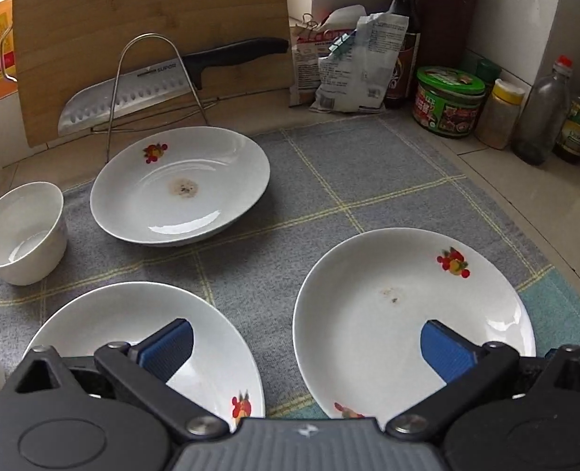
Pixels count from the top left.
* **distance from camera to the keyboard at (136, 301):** Not visible
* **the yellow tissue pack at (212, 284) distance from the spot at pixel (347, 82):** Not found
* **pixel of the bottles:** (541, 112)
